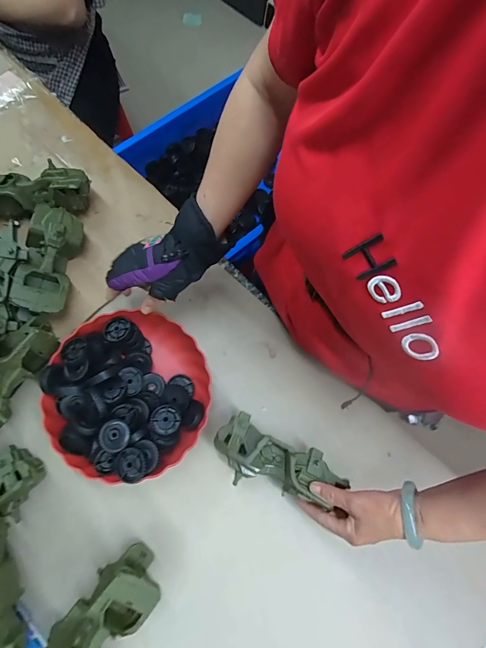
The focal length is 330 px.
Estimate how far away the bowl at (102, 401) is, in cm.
50.1
